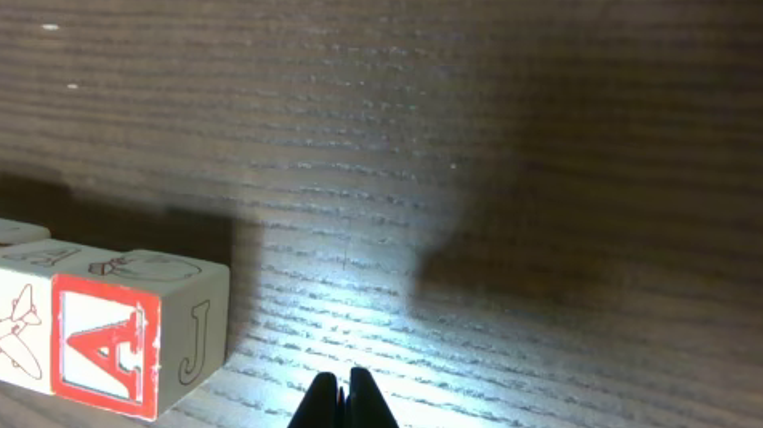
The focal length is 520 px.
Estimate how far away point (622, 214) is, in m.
0.11
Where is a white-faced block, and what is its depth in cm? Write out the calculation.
Pixel: (5, 274)
Edges: (0, 379), (43, 240)
Apparent size = √((43 - 0)² + (379 - 240)²) = 145 px
True size ≈ 3.6 cm
Distance from the camera = focal length · true size / apparent size = 520 · 3.6 / 145 = 12.9 cm
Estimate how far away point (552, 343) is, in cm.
11.3
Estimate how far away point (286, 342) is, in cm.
13.3
